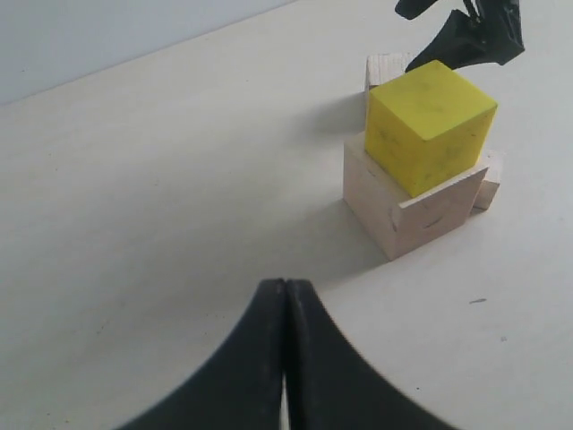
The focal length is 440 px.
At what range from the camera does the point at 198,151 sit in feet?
1.575

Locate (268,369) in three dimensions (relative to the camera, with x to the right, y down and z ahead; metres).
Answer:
(-0.003, 0.029, 0.075)

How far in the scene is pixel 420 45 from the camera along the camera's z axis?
0.555 metres

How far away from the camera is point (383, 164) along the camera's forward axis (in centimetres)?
33.7

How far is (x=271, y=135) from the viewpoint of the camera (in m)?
0.485

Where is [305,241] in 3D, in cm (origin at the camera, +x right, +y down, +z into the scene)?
(1.9, 4.2, 40.0)

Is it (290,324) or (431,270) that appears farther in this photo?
(431,270)

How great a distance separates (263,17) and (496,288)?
0.467m

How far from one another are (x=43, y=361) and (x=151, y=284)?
99 millimetres

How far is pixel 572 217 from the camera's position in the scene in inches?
15.38

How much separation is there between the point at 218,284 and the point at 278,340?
305 mm

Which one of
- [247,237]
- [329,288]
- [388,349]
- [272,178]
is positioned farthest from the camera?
[272,178]

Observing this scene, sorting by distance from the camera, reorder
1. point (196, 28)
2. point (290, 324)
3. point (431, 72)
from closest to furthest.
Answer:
point (290, 324)
point (431, 72)
point (196, 28)

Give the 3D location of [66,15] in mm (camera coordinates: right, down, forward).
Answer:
(-256, -210, 522)

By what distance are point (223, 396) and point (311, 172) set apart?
0.389 meters

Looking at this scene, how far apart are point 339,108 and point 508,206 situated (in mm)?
203

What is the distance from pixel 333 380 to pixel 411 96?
25.7 cm

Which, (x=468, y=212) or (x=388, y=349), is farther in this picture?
(x=468, y=212)

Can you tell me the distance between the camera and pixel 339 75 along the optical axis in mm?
536

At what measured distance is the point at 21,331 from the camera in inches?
14.71

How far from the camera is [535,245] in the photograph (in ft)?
1.240

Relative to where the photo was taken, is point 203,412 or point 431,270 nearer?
point 203,412

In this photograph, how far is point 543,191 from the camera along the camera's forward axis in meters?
0.409
